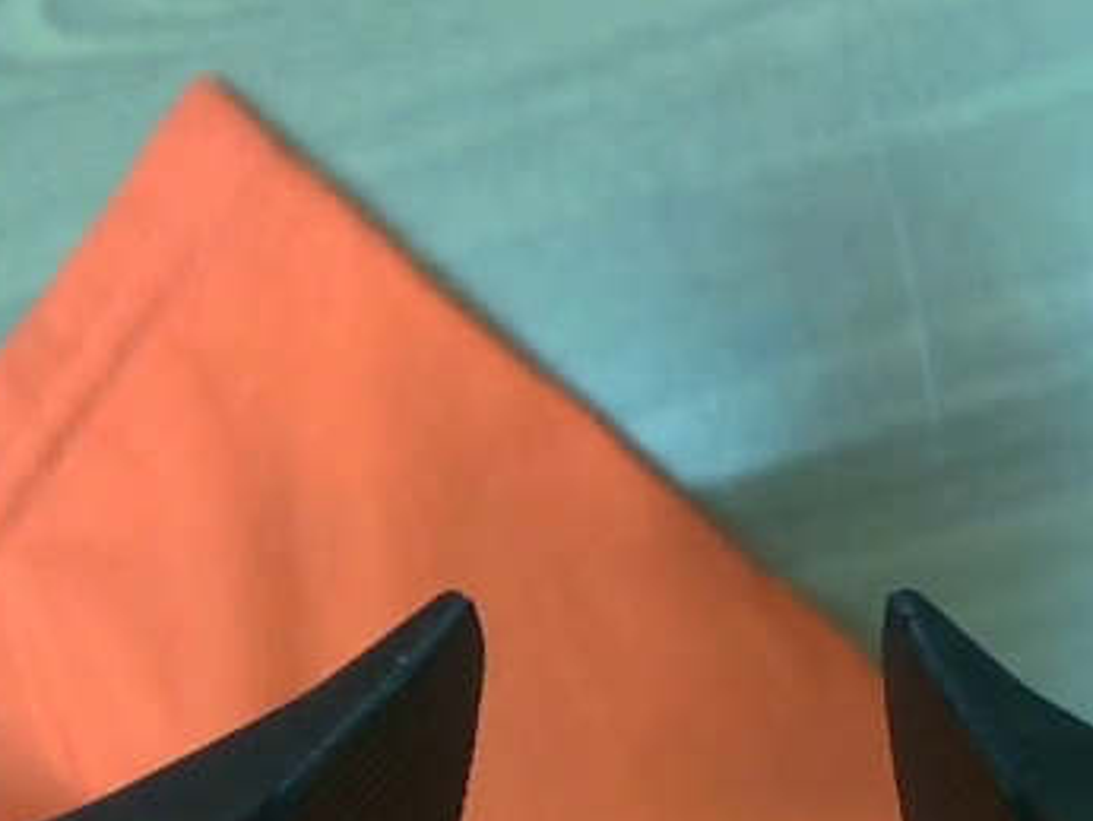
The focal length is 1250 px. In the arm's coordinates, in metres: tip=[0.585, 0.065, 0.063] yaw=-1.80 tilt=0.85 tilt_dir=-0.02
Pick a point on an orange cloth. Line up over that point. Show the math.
Orange cloth: pixel (242, 442)
Going straight down, the gripper lands at: (745, 573)
Error right in the picture ~ -0.084 m
Error up in the picture ~ 0.020 m
Picture right, in the arm's axes = (cos(yaw), sin(yaw)) = (cos(-1.80), sin(-1.80)) = (-0.227, -0.974)
Picture up, in the arm's axes = (-sin(yaw), cos(yaw)) = (0.974, -0.227)
Move = error right * picture right + error up * picture up = -0.084 * (-0.227, -0.974) + 0.020 * (0.974, -0.227) = (0.039, 0.077) m
New position = tip + move = (0.585, 0.065) + (0.039, 0.077) = (0.624, 0.142) m
Distance to move = sqrt(0.039**2 + 0.077**2) = 0.086 m
Lined up already (within 0.02 m)? 0.086 >= 0.02, so no
